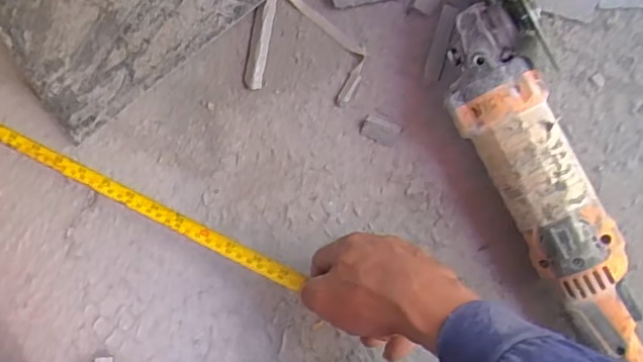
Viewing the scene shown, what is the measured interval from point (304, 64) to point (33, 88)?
265mm

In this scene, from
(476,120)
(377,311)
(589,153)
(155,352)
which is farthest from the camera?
(155,352)

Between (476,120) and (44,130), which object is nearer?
(476,120)

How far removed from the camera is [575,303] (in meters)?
0.45

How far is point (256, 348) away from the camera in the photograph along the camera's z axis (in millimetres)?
536

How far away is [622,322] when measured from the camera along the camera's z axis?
0.45 metres

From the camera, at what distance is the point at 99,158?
56.6 centimetres

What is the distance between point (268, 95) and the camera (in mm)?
541

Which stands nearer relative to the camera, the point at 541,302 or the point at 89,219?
the point at 541,302

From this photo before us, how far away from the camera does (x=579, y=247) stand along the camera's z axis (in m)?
0.43

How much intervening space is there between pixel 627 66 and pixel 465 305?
29.8 centimetres

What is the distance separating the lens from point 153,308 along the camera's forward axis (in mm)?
554

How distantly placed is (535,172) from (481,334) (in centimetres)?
17.3

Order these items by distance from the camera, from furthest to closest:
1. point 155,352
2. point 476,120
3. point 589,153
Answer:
point 155,352, point 589,153, point 476,120

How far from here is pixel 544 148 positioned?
438mm

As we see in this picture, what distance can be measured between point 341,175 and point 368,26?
0.14 meters

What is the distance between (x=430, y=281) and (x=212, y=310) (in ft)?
0.86

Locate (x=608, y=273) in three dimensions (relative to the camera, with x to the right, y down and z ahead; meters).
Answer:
(0.215, 0.069, 0.430)

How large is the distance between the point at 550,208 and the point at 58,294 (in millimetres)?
463

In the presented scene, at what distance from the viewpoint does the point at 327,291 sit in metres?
0.40

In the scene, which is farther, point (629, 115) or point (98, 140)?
point (98, 140)

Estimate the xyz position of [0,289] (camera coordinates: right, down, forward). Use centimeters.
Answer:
(-32.3, 10.9, 57.7)

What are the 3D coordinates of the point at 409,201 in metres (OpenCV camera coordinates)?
(0.080, 0.019, 0.518)
